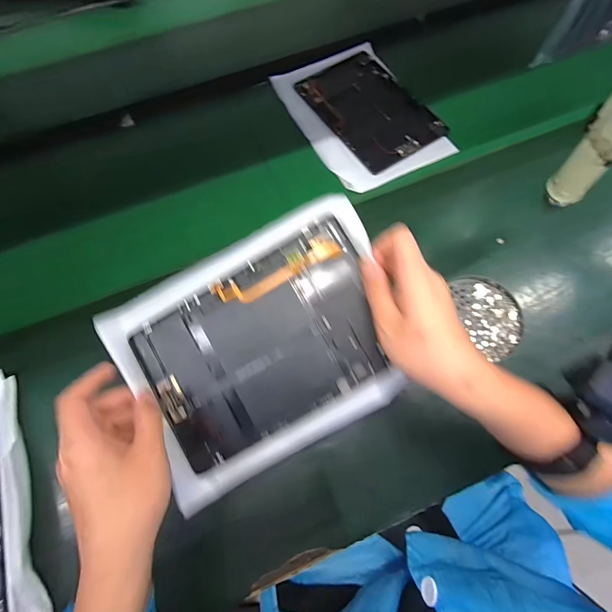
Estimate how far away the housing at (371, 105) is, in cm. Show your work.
Edges: (293, 86), (447, 134)
Real span ≈ 27.3 cm
Span in pixels = sqrt((447 - 293)^2 + (134 - 86)^2) = 161 px
Focal length ≈ 340 px
Distance from the camera = focal length * real span / span in pixels = 340 * 27.3 / 161 = 57.7 cm
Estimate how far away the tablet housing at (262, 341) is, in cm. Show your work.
Edges: (144, 376), (358, 254)
Real span ≈ 23.8 cm
Span in pixels = sqrt((358 - 144)^2 + (376 - 254)^2) = 246 px
Distance from the camera = focal length * real span / span in pixels = 340 * 23.8 / 246 = 32.9 cm
